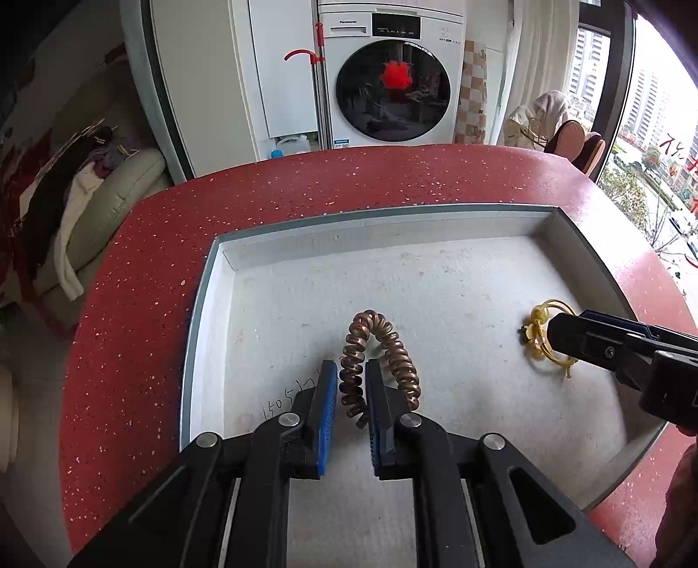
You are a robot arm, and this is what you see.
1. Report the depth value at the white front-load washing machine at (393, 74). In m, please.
roughly 0.796 meters
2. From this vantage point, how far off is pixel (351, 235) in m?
roughly 0.184 meters
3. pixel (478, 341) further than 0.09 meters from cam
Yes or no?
yes
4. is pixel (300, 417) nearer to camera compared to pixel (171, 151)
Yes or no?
yes
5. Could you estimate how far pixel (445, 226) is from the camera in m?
roughly 0.189 meters
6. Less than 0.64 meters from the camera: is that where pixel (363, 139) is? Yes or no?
no
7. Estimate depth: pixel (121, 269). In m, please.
roughly 0.212 meters
